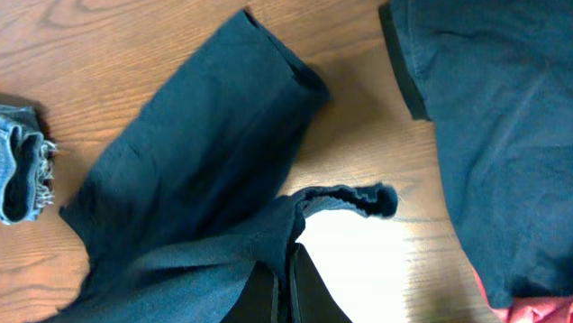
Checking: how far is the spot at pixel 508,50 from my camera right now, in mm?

317

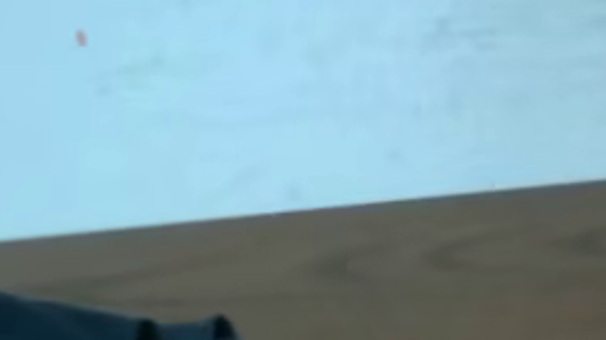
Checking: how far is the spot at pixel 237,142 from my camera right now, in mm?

637

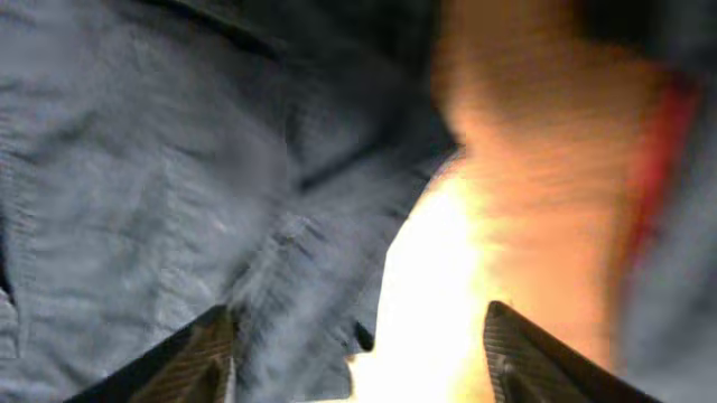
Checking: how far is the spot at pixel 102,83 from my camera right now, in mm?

142

